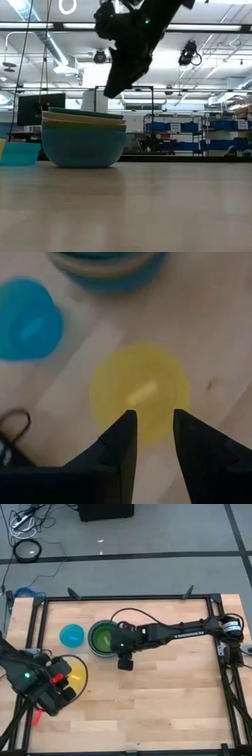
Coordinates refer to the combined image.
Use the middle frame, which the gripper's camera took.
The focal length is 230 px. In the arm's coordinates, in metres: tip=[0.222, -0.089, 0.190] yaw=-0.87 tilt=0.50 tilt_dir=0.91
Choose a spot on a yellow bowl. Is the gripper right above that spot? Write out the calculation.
Yellow bowl: pixel (140, 392)
Spot straight below the gripper: (161, 415)
Gap right in the image ≈ -0.027 m
Gap up in the image ≈ 0.031 m
Image right, in the arm's axes = (cos(yaw), sin(yaw)) = (cos(-0.87), sin(-0.87)) = (0.645, -0.764)
Image up, in the arm's axes = (-sin(yaw), cos(yaw)) = (0.764, 0.645)
Move = gap right * image right + gap up * image up = -0.027 * (0.645, -0.764) + 0.031 * (0.764, 0.645) = (0.006, 0.041) m
Goal = tip + move = (0.222, -0.089) + (0.006, 0.041) = (0.228, -0.048) m
Length of the move = sqrt(0.006^2 + 0.041^2) = 0.041 m
Lined up (within 0.02 m)? 0.041 >= 0.02, so no
